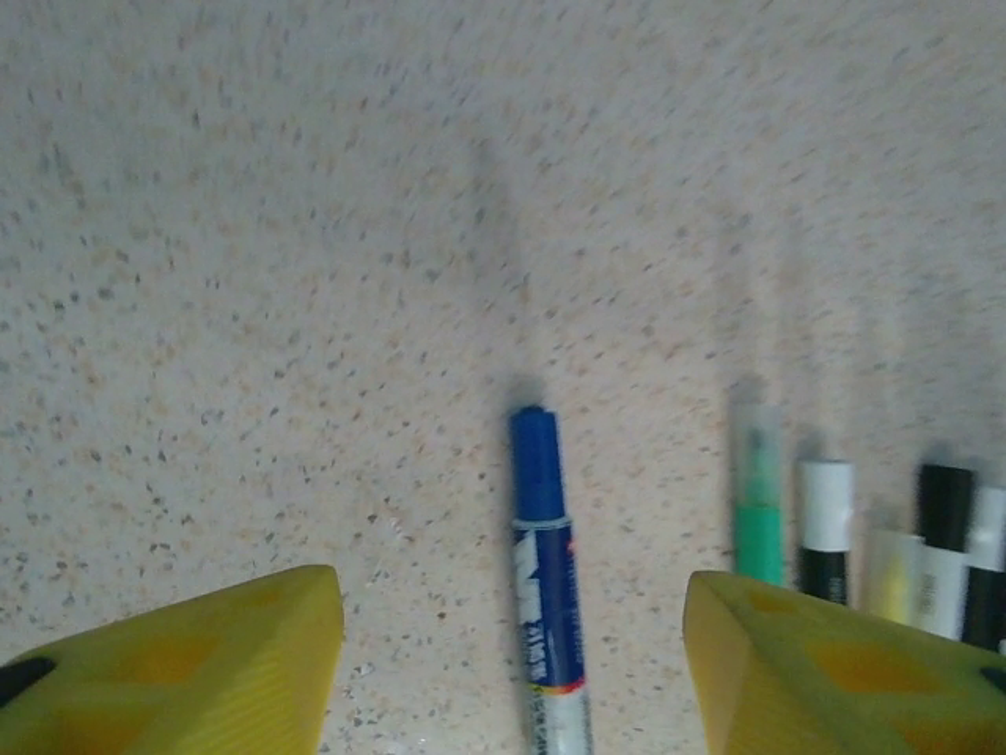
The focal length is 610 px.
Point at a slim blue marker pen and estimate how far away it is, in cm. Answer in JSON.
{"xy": [543, 606], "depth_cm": 18.3}
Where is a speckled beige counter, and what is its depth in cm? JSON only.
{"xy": [236, 316], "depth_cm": 18.3}
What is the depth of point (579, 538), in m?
0.205
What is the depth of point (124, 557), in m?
0.174
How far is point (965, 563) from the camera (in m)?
0.227
